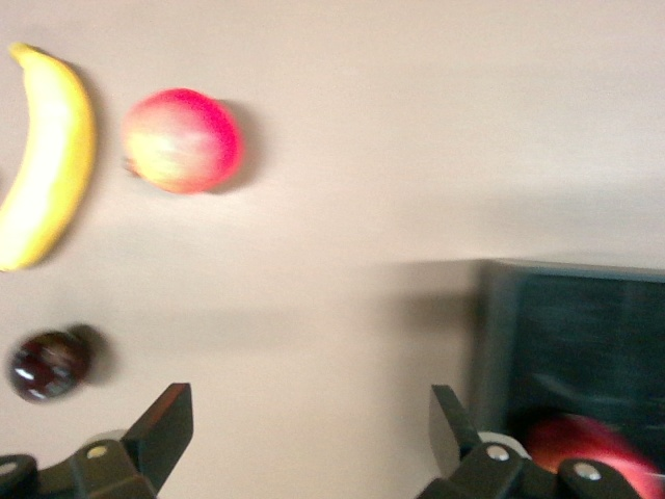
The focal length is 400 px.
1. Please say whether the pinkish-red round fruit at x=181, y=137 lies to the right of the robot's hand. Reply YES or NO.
NO
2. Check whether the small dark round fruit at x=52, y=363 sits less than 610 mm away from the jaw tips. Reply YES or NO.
YES
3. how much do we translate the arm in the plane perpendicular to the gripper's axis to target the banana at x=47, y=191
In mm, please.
222 mm to the left and 98 mm up in the tool frame.
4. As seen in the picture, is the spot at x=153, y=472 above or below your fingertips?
In the picture, the spot at x=153, y=472 is below the fingertips.
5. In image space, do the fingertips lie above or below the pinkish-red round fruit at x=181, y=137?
In the picture, the fingertips are below the pinkish-red round fruit at x=181, y=137.
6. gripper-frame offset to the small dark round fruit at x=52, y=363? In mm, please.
In the gripper's frame, the offset from the fingertips to the small dark round fruit at x=52, y=363 is 222 mm to the left, 41 mm down and 159 mm forward.
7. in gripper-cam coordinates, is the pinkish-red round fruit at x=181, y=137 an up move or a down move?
It has to go up to point at the pinkish-red round fruit at x=181, y=137.
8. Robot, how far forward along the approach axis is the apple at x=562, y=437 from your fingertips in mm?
123 mm or so.
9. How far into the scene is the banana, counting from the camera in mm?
Somewhere near 321 mm.
